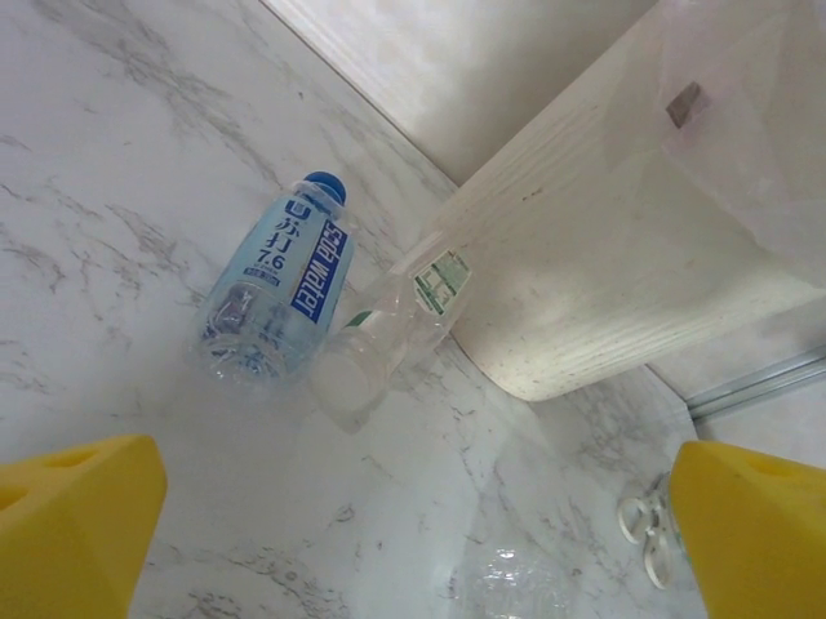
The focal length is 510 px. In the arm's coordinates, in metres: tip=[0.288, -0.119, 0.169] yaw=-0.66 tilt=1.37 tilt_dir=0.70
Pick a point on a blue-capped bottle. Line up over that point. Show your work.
Blue-capped bottle: at (262, 323)
Spot straight below the gripper: (101, 606)
Gap right in the image ~ 0.006 m
Gap up in the image ~ 0.106 m
Image right, in the arm's axes = (cos(yaw), sin(yaw)) = (cos(-0.66), sin(-0.66)) = (0.790, -0.613)
Image up, in the arm's axes = (-sin(yaw), cos(yaw)) = (0.613, 0.790)
Move = gap right * image right + gap up * image up = 0.006 * (0.790, -0.613) + 0.106 * (0.613, 0.790) = (0.070, 0.080) m
Goal = tip + move = (0.288, -0.119) + (0.070, 0.080) = (0.358, -0.039) m
Length of the move = sqrt(0.070**2 + 0.080**2) = 0.106 m
Lined up before the move (within 0.02 m)? 0.106 >= 0.02, so no
